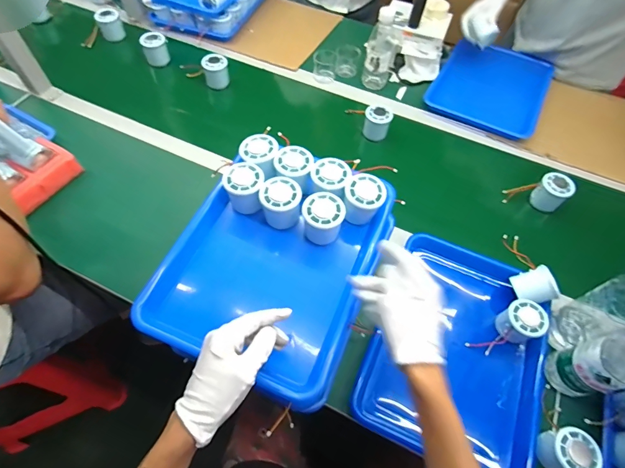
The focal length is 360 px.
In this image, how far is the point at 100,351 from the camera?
1134 mm

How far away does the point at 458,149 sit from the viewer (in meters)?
1.246

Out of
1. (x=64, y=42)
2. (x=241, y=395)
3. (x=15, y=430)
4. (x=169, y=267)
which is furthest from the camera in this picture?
(x=64, y=42)

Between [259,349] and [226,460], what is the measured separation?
349 mm

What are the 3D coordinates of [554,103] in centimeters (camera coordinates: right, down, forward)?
(69.5, -37.6, 104.7)

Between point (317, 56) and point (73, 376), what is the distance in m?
1.157

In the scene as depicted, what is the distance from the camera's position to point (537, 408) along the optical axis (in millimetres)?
514

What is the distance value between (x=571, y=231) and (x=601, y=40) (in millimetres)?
476

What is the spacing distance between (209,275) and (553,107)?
3.540 feet

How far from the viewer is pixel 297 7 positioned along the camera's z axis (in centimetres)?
116.8

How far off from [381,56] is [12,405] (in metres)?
1.321

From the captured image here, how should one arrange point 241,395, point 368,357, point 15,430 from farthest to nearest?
point 15,430 → point 368,357 → point 241,395

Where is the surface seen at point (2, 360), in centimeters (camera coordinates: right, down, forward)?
(-62.5, 25.6, 73.5)

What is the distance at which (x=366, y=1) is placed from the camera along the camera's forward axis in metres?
1.186

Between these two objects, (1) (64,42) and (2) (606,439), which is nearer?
(2) (606,439)

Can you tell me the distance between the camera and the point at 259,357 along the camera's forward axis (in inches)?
14.32

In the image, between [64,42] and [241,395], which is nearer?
[241,395]

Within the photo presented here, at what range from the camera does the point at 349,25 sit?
1077 millimetres

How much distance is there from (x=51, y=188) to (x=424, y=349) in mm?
720

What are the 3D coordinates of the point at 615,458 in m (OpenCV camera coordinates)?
(0.395, 0.293, 0.476)

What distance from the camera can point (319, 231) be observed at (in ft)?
1.778

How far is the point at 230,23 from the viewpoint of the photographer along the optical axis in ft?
3.214

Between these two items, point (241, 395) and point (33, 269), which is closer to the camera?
point (241, 395)
